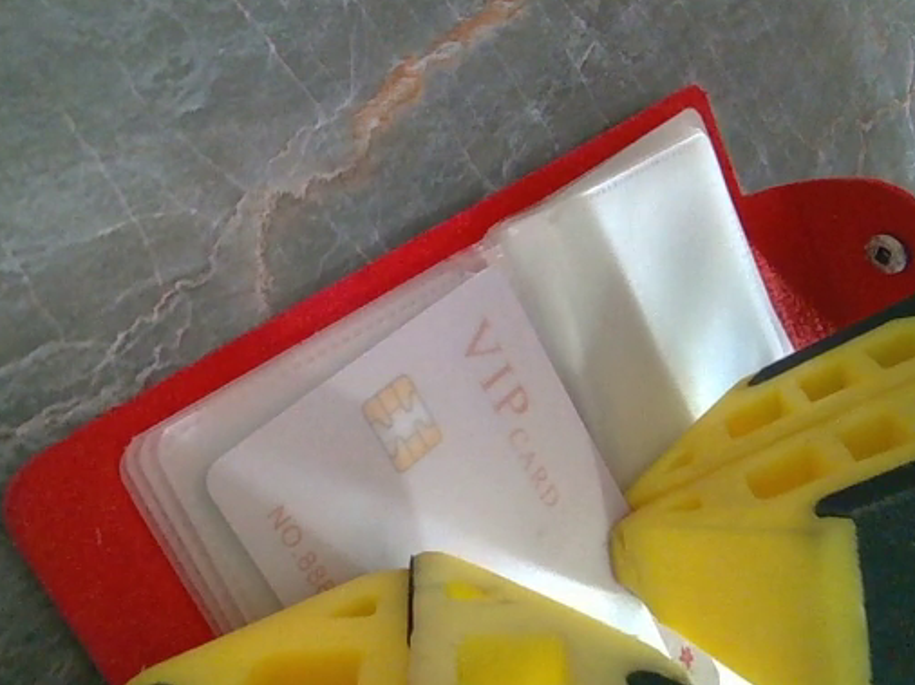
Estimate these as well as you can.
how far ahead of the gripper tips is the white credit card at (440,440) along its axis Estimated 16 mm.
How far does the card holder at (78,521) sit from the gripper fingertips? Approximately 43 mm.
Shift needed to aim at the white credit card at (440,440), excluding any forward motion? Just 3 mm right and 14 mm up.
